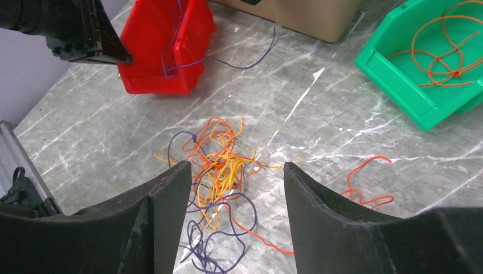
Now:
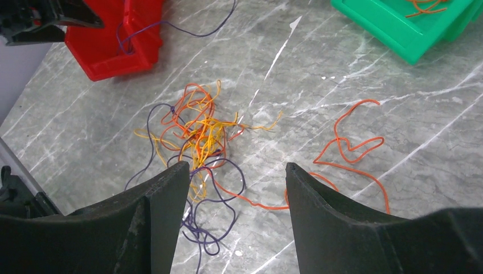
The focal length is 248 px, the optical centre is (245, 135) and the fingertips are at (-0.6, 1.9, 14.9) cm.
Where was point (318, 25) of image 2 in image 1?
[339, 79]
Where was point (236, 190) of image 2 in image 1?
[247, 224]
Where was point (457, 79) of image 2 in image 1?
[464, 150]
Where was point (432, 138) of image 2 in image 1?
[438, 201]
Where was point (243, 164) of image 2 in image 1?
[257, 200]
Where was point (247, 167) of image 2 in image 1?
[260, 204]
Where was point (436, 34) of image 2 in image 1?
[449, 111]
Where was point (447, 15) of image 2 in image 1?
[461, 98]
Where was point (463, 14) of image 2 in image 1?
[474, 98]
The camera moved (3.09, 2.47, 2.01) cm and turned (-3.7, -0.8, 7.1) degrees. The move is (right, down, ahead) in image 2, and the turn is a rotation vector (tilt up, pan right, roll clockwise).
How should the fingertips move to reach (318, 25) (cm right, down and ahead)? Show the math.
In image 1: (339, 79)
Lens distortion: small
With the camera's turn undone = (339, 79) rotated by (3.7, 0.8, -7.1) degrees = (336, 50)
Disparity in y = 50 - 25 = 25 px
Pixels from centre = 50 - 135 = -85 px
Depth = (focal length * move down - pixels from centre * move ahead) / disparity = (248 * 2.47 - (-85) * 2.01) / 25 = (612.56 - (-170.85)) / 25 = 783.41 / 25 = 31.3 cm
Right of the camera = (x - centre x) * depth / focal length = (318 - 245) * 31.3 / 248 = 9.2 cm
Down from the camera = (y - centre y) * depth / focal length = (25 - 135) * 31.3 / 248 = -13.9 cm
Offset = (right, down, depth) - fingertips = (9.2, -13.9, 31.3) - (-0.6, 1.9, 14.9) = (9.8, -15.8, 16.4) cm
Would closing now pinch that exact spot? no
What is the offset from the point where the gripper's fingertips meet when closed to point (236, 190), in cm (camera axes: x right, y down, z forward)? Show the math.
In image 1: (247, 224)
Lens distortion: small
With the camera's turn undone = (247, 224) rotated by (3.7, 0.8, -7.1) degrees = (260, 205)
Disparity in x = 260 - 236 = 24 px
Pixels from centre = 260 - 245 = 15 px
Depth = (focal length * move right - pixels from centre * move ahead) / disparity = (248 * 3.09 - 15 * 2.01) / 24 = (766.32 - 30.15) / 24 = 736.17 / 24 = 30.7 cm
Right of the camera = (x - centre x) * depth / focal length = (236 - 245) * 30.7 / 248 = -1.1 cm
Down from the camera = (y - centre y) * depth / focal length = (190 - 135) * 30.7 / 248 = 6.8 cm
Offset = (right, down, depth) - fingertips = (-1.1, 6.8, 30.7) - (-0.6, 1.9, 14.9) = (-0.5, 4.9, 15.8) cm
Would closing now pinch that exact spot? no
